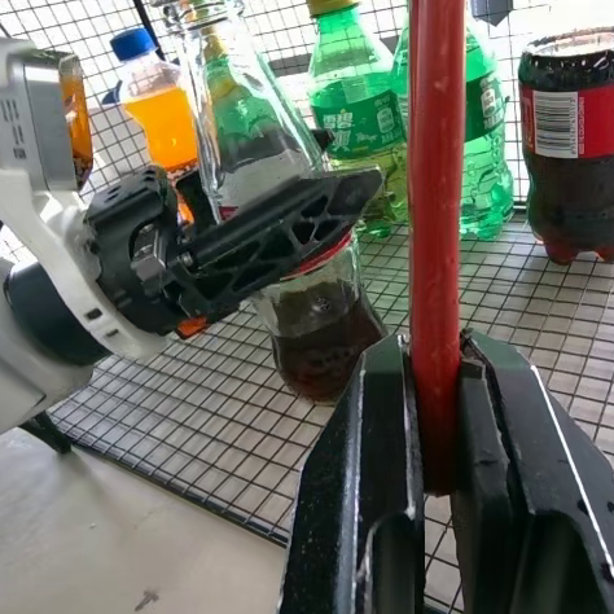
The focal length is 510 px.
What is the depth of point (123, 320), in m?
0.184
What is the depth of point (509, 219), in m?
0.349
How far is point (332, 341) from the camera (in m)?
0.226
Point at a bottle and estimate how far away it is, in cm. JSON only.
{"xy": [352, 101], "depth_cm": 30.7}
